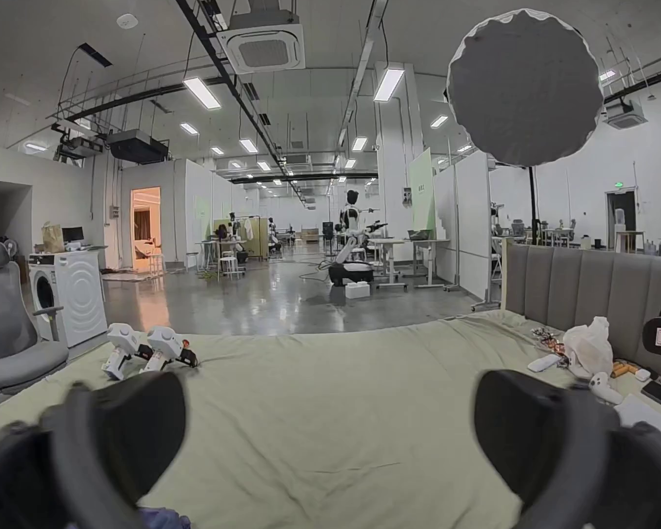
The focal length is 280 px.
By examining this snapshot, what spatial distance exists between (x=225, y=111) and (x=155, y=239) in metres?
3.87

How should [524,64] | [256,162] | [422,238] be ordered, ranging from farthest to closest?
[256,162]
[422,238]
[524,64]

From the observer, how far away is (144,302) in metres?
3.66

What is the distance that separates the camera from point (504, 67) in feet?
2.87

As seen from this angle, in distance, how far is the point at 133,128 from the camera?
536.7 cm

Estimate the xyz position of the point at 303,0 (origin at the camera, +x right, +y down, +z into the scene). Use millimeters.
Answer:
(-494, -4742, 3430)

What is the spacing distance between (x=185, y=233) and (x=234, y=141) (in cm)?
312.5

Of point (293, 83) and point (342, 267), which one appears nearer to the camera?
point (342, 267)

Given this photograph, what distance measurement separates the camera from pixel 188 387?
75.2 cm

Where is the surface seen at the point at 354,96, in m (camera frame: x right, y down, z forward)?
(0.587, -4.053, 5.870)

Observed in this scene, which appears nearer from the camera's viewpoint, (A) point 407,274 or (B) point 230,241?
(A) point 407,274

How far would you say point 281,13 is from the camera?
7.565 ft

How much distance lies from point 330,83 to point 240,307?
6.01 m

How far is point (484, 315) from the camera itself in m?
1.23

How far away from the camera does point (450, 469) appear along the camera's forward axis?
1.371 feet

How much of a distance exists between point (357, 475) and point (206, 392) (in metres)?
0.52

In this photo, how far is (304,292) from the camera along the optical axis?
4.21m

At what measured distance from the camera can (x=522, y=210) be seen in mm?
7953

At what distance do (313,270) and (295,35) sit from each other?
450.8 cm

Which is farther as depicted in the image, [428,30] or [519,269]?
[428,30]

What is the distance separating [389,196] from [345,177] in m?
1.70

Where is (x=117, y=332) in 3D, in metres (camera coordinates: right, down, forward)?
(-0.754, 0.260, 0.782)

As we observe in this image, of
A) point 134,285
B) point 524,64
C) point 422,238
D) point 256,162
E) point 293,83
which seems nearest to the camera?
point 524,64
